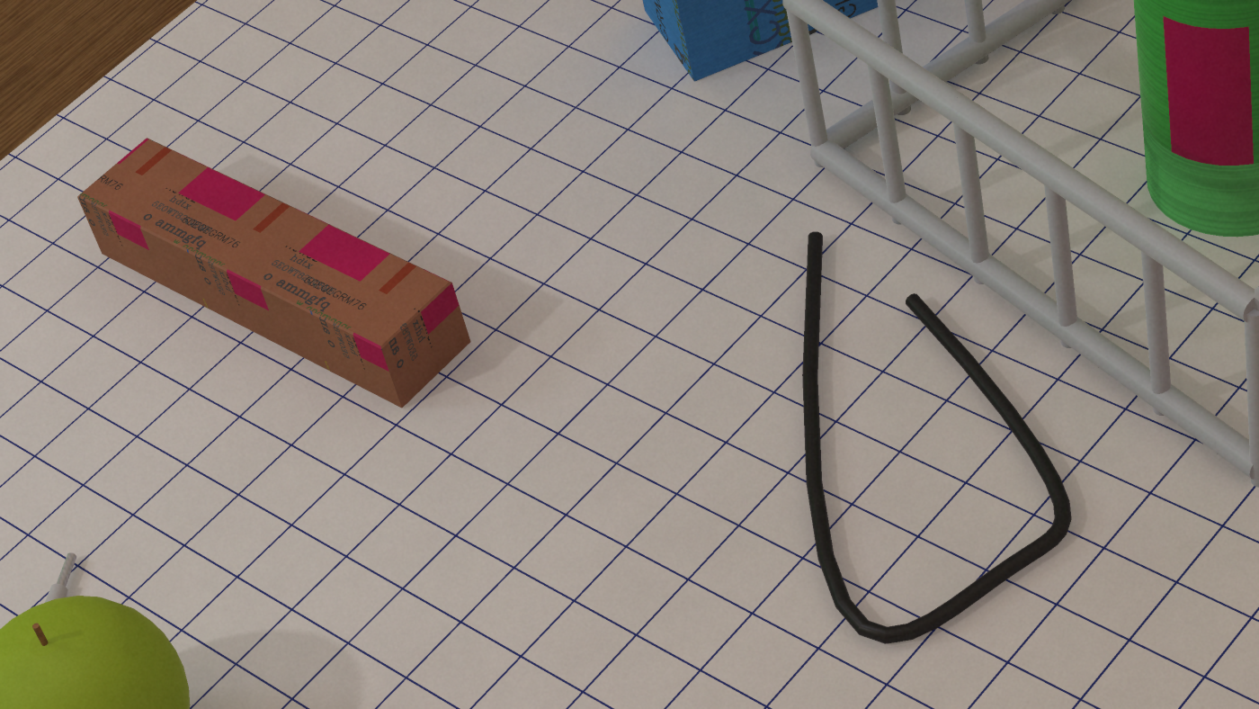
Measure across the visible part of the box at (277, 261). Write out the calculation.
Physical span ≈ 5.6 cm
Opposite edges: (244, 327), (303, 212)
Apparent span = √((303 − 244)² + (327 − 212)²) = 129 px
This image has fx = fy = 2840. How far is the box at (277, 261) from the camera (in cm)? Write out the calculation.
Depth = focal length × physical span / apparent span = 2840 × 5.6 / 129 = 123.3 cm
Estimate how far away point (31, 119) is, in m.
2.640
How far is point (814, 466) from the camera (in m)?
1.119
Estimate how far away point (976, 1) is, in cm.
125.2
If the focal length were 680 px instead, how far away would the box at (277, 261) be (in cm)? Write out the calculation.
Depth = focal length × physical span / apparent span = 680 × 5.6 / 129 = 29.5 cm
